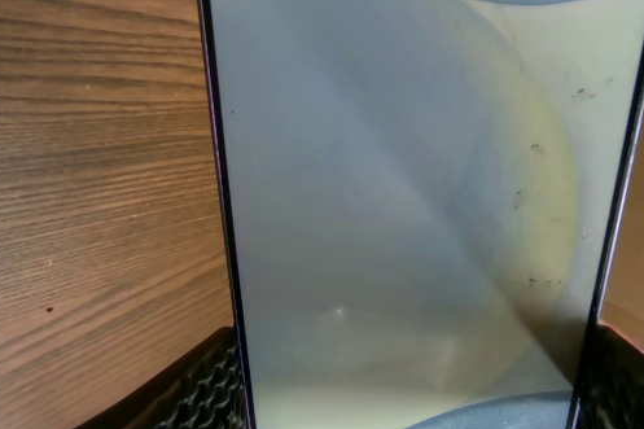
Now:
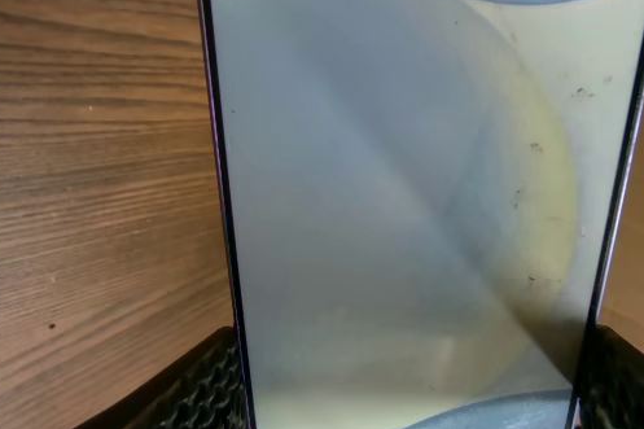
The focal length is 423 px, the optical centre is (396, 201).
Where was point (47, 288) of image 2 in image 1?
[44, 271]
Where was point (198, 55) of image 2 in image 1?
[197, 39]
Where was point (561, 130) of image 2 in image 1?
moved
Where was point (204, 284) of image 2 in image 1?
[202, 270]
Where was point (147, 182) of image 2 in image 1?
[145, 164]
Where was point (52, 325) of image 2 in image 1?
[49, 309]
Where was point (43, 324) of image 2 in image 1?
[40, 307]
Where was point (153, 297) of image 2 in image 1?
[152, 282]
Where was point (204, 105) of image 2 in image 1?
[202, 89]
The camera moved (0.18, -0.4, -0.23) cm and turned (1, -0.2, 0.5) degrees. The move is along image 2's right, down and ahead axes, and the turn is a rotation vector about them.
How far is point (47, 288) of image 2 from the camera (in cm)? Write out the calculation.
In image 1: (44, 271)
Lens distortion: small
With the camera's turn undone = (44, 271) rotated by (-1, 0.2, -0.5) degrees = (46, 281)
Parallax in y = 281 - 288 = -7 px, too small to triangulate
Depth ~ 21.1 cm
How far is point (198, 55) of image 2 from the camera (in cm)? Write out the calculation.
In image 1: (197, 39)
Lens distortion: small
With the camera's turn undone = (197, 39) rotated by (-1, 0.2, -0.5) degrees = (199, 49)
Parallax in y = 49 - 55 = -6 px, too small to triangulate
Depth ~ 21.8 cm
